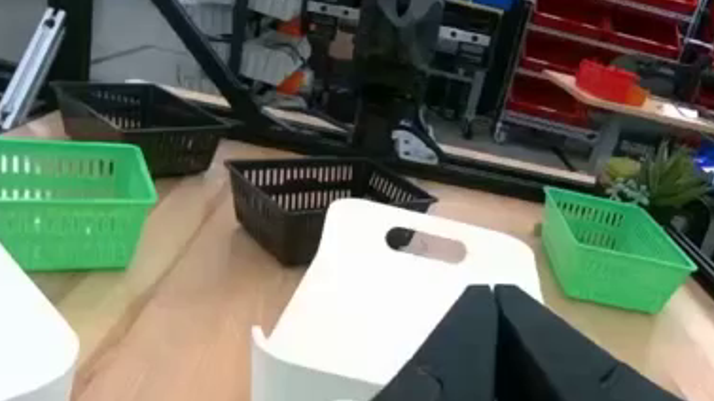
Q1. How far away does the surface at (x=307, y=182) sit from the point where this was shot?
A1. 56.8 cm

Q2. Relative to the surface at (x=173, y=348), how far back does the surface at (x=682, y=40) sit?
A2. 324.4 cm

Q3. Tell me the distance from the viewpoint to the surface at (x=114, y=65).
A3. 384.4 cm

Q4. What's the distance between the surface at (x=307, y=182) and the surface at (x=682, y=40)?
A4. 380.8 cm

Q5. quick check: the surface at (x=86, y=27) or the surface at (x=133, y=354) closer to cam?
A5. The surface at (x=133, y=354)

Q6. does the camera sit more than 100 cm from the surface at (x=222, y=67)
A6. Nope

